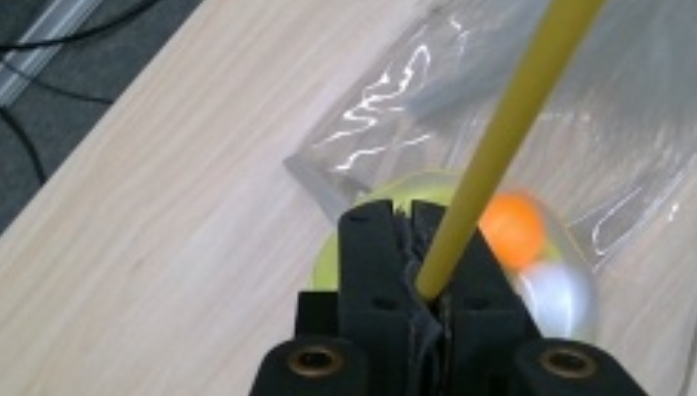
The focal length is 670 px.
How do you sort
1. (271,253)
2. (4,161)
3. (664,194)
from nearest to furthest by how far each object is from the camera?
(664,194), (271,253), (4,161)

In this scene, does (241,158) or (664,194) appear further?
(241,158)

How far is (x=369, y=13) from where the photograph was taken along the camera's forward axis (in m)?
0.48

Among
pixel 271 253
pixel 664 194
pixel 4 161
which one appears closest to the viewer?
pixel 664 194

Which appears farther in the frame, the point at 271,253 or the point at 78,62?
the point at 78,62

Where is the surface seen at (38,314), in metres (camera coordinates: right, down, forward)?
(-0.230, 0.087, 0.488)

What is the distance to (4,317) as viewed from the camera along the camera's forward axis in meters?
0.49

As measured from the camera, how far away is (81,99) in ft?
4.02

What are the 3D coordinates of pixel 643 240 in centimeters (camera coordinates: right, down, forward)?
(18.4, 2.7, 41.6)

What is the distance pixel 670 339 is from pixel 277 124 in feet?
0.96

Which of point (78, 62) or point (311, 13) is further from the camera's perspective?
point (78, 62)

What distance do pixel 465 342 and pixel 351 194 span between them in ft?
1.22

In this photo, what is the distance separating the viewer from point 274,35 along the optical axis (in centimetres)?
48.9

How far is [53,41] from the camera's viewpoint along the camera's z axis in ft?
4.13

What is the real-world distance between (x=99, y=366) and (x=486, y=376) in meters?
0.45

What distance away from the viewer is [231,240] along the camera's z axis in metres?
0.47

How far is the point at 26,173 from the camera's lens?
122.4cm

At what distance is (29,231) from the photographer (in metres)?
0.50

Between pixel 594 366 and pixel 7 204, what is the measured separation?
1.32m

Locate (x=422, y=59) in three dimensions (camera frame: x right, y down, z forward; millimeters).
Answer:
(50, -94, 462)

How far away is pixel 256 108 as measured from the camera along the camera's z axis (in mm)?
482

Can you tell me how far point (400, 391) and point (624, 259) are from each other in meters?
0.37
